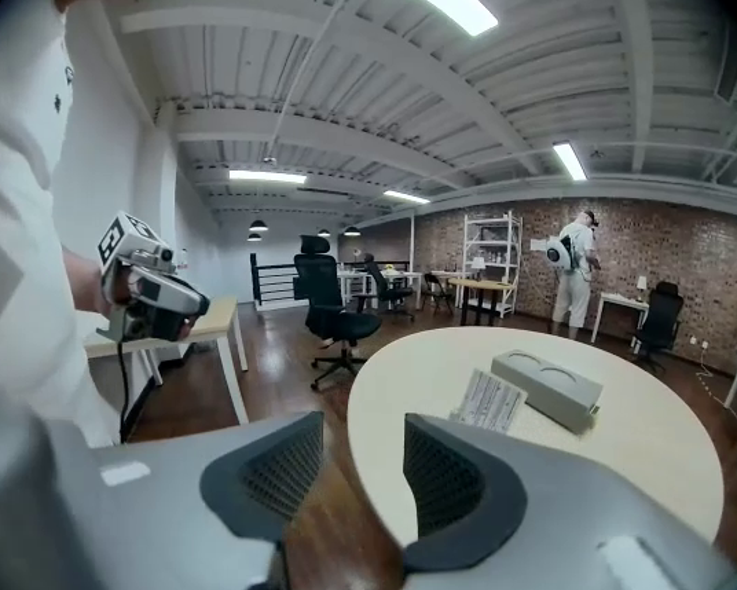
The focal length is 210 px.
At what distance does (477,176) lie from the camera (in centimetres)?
397.4

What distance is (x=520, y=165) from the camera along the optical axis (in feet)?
10.104

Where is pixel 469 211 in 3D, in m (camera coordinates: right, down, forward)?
(2.382, -2.008, 4.534)

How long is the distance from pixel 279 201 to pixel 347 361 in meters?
5.358

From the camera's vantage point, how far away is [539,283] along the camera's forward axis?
3358mm

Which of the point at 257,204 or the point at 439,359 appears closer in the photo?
the point at 439,359

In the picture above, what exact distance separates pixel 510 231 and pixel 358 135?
2971 millimetres

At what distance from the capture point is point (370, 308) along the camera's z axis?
433.3cm

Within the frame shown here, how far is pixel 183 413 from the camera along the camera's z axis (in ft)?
3.638

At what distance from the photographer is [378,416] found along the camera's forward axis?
0.365 m

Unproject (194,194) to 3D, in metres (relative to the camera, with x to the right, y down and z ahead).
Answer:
(-3.480, -2.122, 3.256)

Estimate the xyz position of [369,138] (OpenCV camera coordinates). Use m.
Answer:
(0.027, -2.364, 2.759)

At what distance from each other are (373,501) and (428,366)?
418 mm

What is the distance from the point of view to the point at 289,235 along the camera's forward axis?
5.747 meters

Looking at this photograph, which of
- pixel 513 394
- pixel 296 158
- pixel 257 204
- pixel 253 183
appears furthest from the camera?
pixel 257 204

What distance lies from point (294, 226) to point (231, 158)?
2849 mm

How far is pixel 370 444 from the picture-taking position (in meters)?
0.290

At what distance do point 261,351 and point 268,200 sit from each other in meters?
4.662

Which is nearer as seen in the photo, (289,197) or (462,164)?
(462,164)

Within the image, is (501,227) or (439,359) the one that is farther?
(501,227)

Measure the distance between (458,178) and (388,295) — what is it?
2.890 meters

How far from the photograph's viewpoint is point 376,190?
5041 millimetres

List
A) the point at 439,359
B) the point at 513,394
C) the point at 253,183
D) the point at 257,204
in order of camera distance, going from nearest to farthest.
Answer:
the point at 513,394
the point at 439,359
the point at 253,183
the point at 257,204
